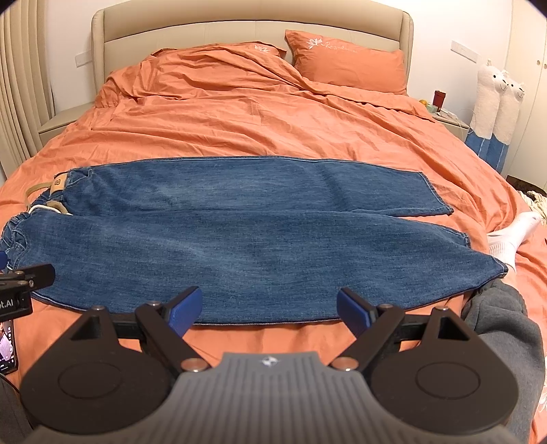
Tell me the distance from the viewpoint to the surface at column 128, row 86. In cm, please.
~93.6 centimetres
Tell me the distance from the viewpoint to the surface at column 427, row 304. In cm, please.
~29.6 centimetres
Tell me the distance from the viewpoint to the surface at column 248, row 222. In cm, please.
~38.4 centimetres
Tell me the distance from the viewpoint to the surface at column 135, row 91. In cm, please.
~91.7 centimetres
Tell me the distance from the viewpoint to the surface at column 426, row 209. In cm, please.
~46.8 centimetres
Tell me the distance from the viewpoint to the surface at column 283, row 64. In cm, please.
~97.7 centimetres
